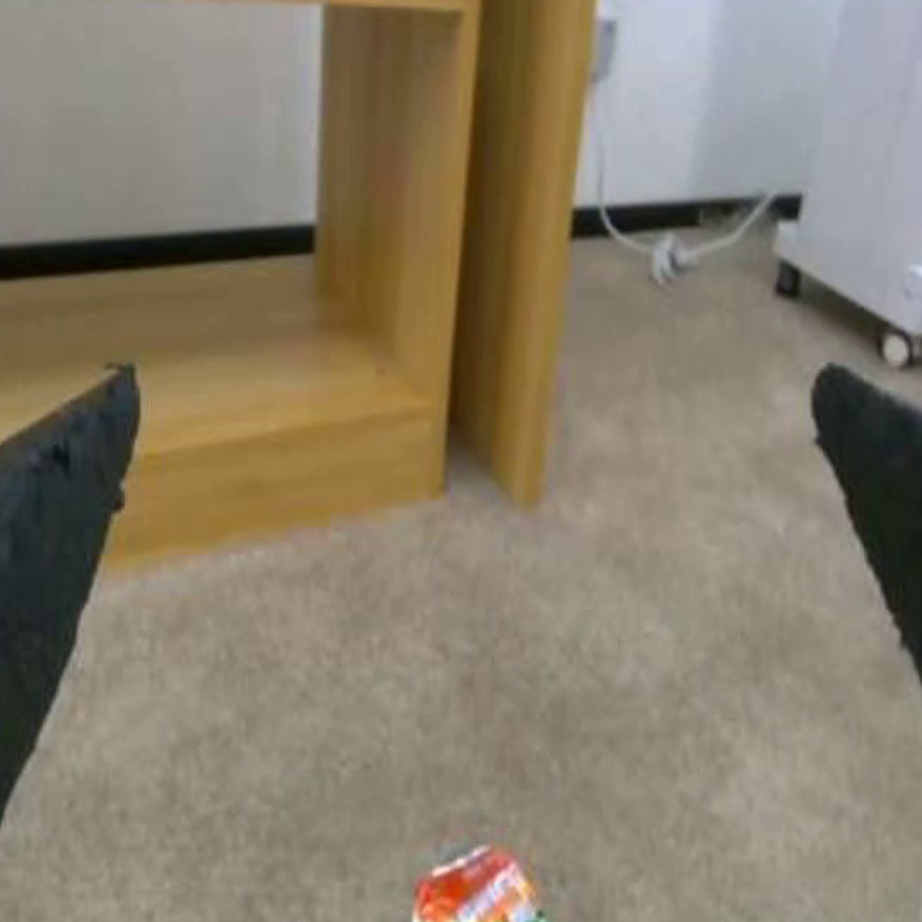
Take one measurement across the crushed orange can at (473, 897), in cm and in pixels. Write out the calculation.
True size ≈ 7.5 cm
Edges: (416, 901), (535, 894)
Size in pixels = √((535 - 416)² + (901 - 894)²) = 119 px
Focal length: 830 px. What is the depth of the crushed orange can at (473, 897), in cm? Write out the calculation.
Distance = focal length · true size / size in pixels = 830 · 7.5 / 119 = 52.3 cm
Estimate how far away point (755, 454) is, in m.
1.082
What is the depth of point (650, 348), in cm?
131.8
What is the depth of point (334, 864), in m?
0.573
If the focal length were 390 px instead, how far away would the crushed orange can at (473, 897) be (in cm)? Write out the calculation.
Distance = focal length · true size / size in pixels = 390 · 7.5 / 119 = 24.6 cm
